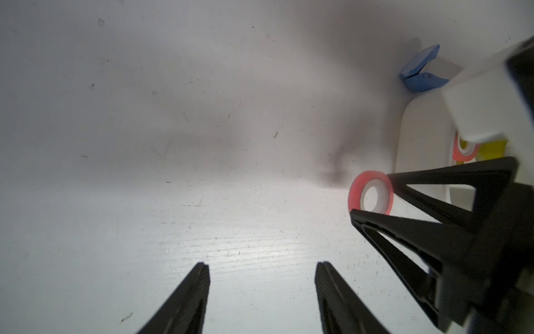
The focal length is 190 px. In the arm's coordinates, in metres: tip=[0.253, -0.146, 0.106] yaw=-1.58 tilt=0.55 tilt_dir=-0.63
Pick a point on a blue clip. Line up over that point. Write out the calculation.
Blue clip: at (420, 82)
Spot straight below the gripper: (232, 215)
Offset right in the image ≈ 0.234 m
Offset up in the image ≈ 0.139 m
Image right, in the arm's axes = (cos(yaw), sin(yaw)) = (cos(-1.58), sin(-1.58)) = (-0.009, -1.000)
Image up, in the arm's axes = (-sin(yaw), cos(yaw)) = (1.000, -0.009)
Move = offset right * image right + offset up * image up = 0.234 * (-0.009, -1.000) + 0.139 * (1.000, -0.009) = (0.137, -0.235) m
Goal = tip + move = (0.253, -0.146) + (0.137, -0.235) = (0.390, -0.381) m
Length of the move = sqrt(0.137^2 + (-0.235)^2) = 0.272 m
Lined up before the move (within 0.02 m)? 0.272 >= 0.02, so no
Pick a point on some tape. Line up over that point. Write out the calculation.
Tape: at (370, 179)
Spot straight below the gripper: (232, 215)
Offset right in the image ≈ 0.119 m
Offset up in the image ≈ 0.034 m
Image right, in the arm's axes = (cos(yaw), sin(yaw)) = (cos(-1.58), sin(-1.58)) = (-0.009, -1.000)
Image up, in the arm's axes = (-sin(yaw), cos(yaw)) = (1.000, -0.009)
Move = offset right * image right + offset up * image up = 0.119 * (-0.009, -1.000) + 0.034 * (1.000, -0.009) = (0.033, -0.119) m
Goal = tip + move = (0.253, -0.146) + (0.033, -0.119) = (0.286, -0.265) m
Length of the move = sqrt(0.033^2 + (-0.119)^2) = 0.123 m
Lined up before the move (within 0.02 m)? 0.123 >= 0.02, so no
